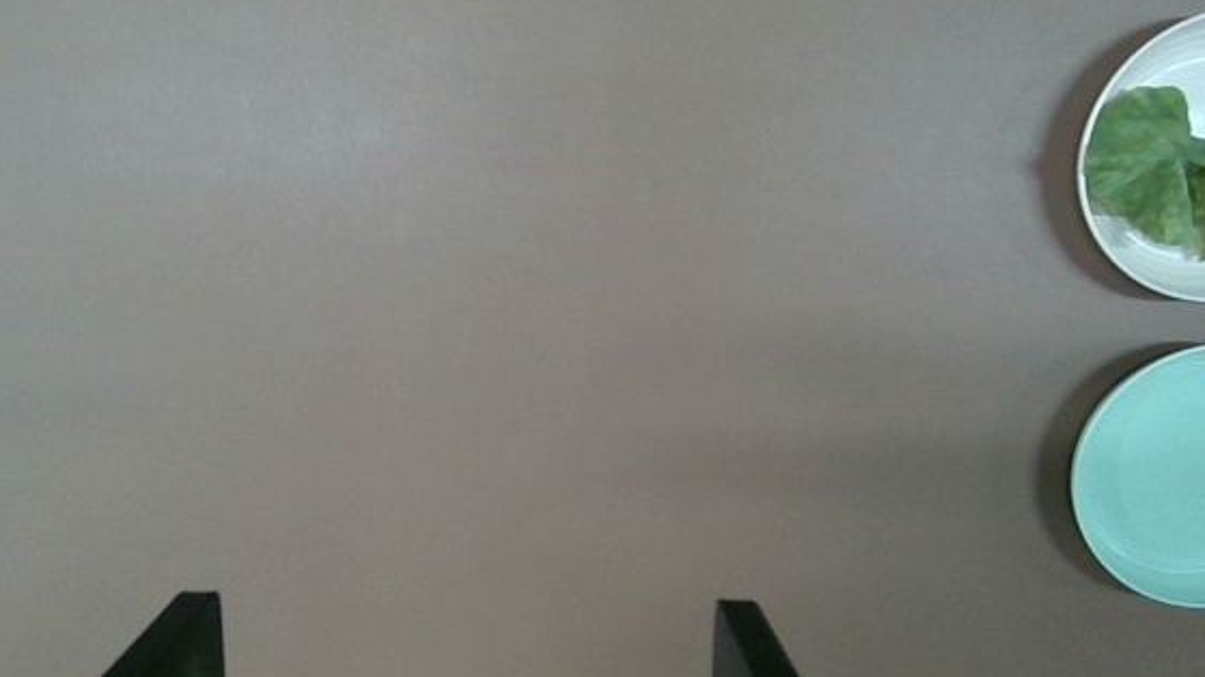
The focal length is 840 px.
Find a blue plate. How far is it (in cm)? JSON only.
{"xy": [1141, 453], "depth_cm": 61.3}
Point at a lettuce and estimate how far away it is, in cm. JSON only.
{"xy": [1145, 158], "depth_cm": 56.1}
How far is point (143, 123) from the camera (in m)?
0.625
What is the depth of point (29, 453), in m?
0.666
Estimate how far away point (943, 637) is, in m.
0.649
